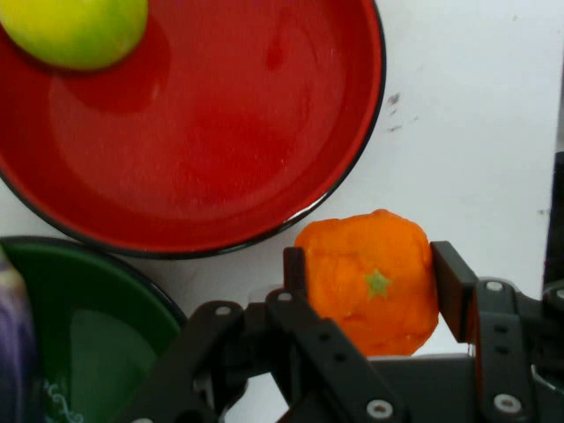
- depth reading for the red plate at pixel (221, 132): 33 cm
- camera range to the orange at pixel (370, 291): 18 cm
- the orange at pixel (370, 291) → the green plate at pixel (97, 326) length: 18 cm
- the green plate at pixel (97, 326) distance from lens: 30 cm
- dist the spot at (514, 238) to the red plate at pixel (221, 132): 19 cm
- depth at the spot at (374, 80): 30 cm
